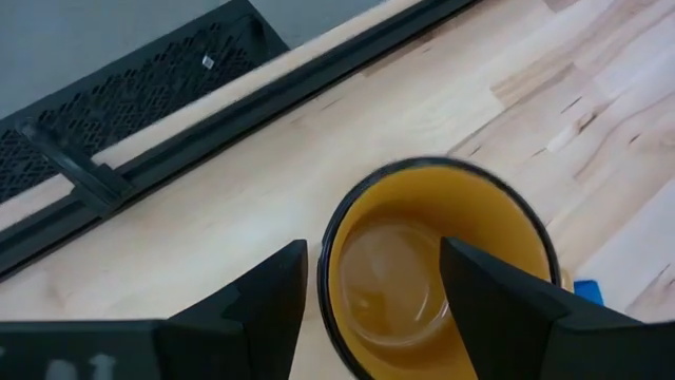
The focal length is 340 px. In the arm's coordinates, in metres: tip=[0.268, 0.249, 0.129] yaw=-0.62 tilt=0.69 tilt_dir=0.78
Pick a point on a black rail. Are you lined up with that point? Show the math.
Black rail: pixel (213, 119)
Spot straight below the gripper: (329, 285)
Offset right in the picture: about -0.089 m
Offset up in the picture: about 0.117 m
Picture right, in the arm's axes = (cos(yaw), sin(yaw)) = (cos(-0.62), sin(-0.62)) = (0.814, -0.581)
Picture up, in the arm's axes = (-sin(yaw), cos(yaw)) = (0.581, 0.814)
Move = offset right * picture right + offset up * picture up = -0.089 * (0.814, -0.581) + 0.117 * (0.581, 0.814) = (-0.004, 0.147) m
New position = tip + move = (0.268, 0.249) + (-0.004, 0.147) = (0.264, 0.396) m
Length of the move = sqrt((-0.004)^2 + 0.147^2) = 0.147 m
Lined up (within 0.02 m)? 0.147 >= 0.02, so no
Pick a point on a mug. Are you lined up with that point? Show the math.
Mug: pixel (423, 285)
Spot straight below the gripper: (329, 285)
Offset right in the picture: about 0.067 m
Offset up in the picture: about 0.000 m
Picture right, in the arm's axes = (cos(yaw), sin(yaw)) = (cos(-0.62), sin(-0.62)) = (0.814, -0.581)
Picture up, in the arm's axes = (-sin(yaw), cos(yaw)) = (0.581, 0.814)
Move = offset right * picture right + offset up * picture up = 0.067 * (0.814, -0.581) + 0.000 * (0.581, 0.814) = (0.055, -0.039) m
New position = tip + move = (0.268, 0.249) + (0.055, -0.039) = (0.323, 0.210) m
Length of the move = sqrt(0.055^2 + (-0.039)^2) = 0.067 m
Lined up (within 0.02 m)? 0.067 >= 0.02, so no
